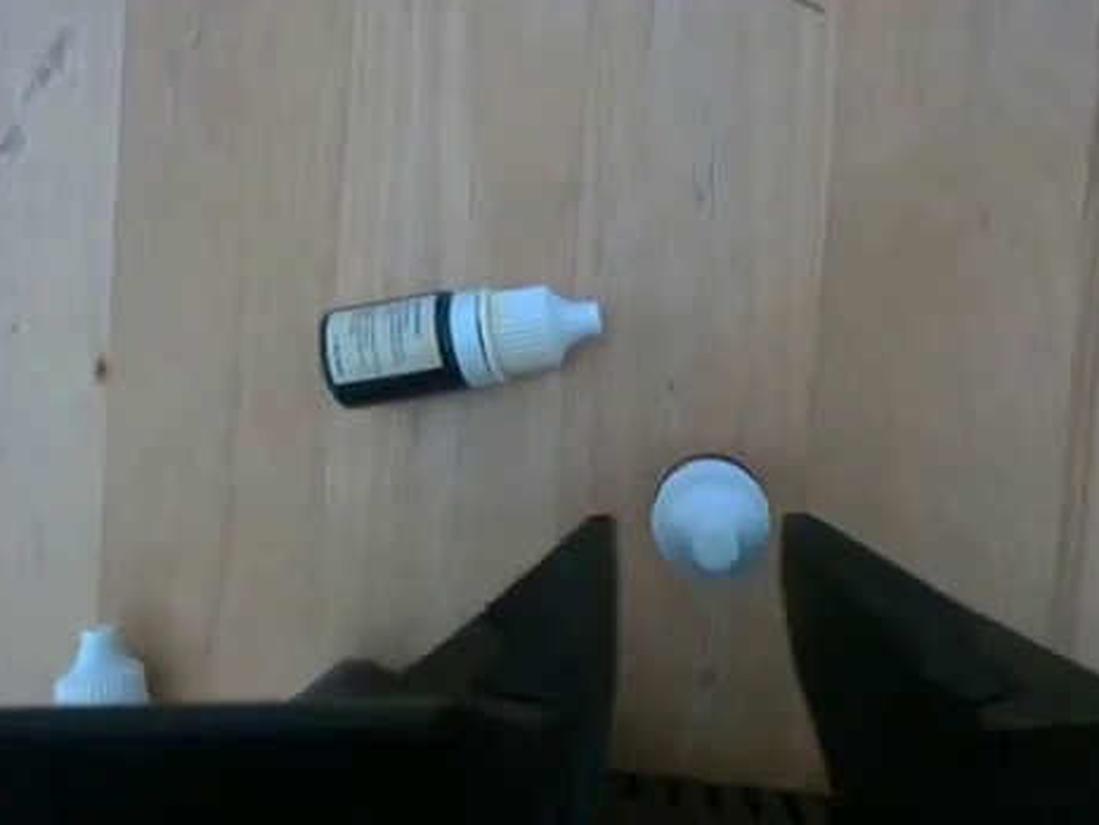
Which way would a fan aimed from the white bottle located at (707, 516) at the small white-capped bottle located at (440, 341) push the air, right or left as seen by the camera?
left
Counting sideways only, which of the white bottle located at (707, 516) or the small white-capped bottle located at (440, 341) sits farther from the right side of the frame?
the small white-capped bottle
